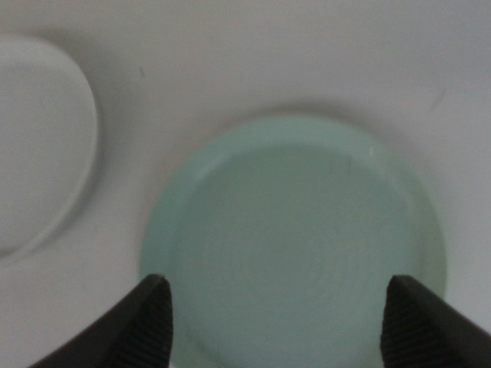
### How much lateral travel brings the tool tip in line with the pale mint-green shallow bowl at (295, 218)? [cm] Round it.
Right: 2 cm.

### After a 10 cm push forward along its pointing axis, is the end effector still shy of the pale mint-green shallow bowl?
Yes.

